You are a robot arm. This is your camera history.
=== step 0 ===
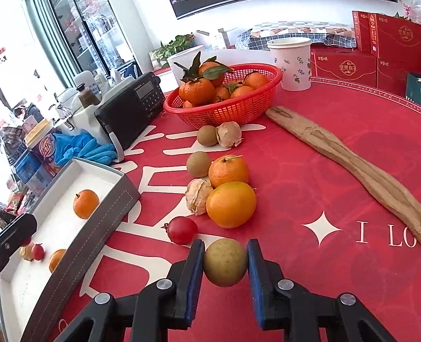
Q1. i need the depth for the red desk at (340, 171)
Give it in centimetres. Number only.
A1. 16

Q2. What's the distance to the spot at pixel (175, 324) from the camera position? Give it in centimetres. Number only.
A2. 6

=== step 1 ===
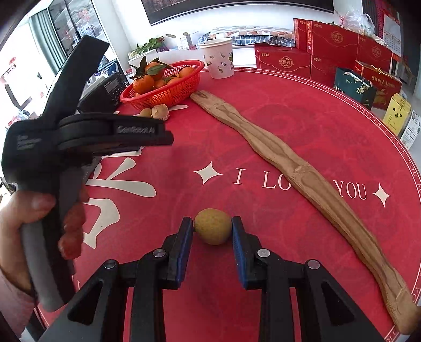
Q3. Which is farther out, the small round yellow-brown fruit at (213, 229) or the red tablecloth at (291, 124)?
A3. red tablecloth

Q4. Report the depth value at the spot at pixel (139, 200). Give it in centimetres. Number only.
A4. 16

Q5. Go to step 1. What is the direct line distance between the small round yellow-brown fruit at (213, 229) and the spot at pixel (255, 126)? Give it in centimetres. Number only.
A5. 13

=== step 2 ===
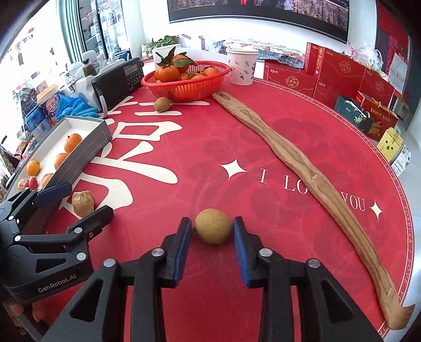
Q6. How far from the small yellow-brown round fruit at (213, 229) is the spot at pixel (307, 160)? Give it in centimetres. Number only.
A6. 13

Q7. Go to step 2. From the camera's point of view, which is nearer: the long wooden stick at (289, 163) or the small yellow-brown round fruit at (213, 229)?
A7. small yellow-brown round fruit

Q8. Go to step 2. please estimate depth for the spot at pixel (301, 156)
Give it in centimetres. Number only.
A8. 16

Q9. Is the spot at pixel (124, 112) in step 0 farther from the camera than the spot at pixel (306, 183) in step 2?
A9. yes

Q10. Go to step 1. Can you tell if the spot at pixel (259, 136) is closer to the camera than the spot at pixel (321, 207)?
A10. no

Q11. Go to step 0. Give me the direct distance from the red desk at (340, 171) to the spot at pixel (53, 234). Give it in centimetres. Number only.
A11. 37

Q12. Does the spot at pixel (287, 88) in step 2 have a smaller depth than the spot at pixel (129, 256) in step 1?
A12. no

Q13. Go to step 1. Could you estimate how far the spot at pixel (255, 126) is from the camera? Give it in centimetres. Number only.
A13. 18

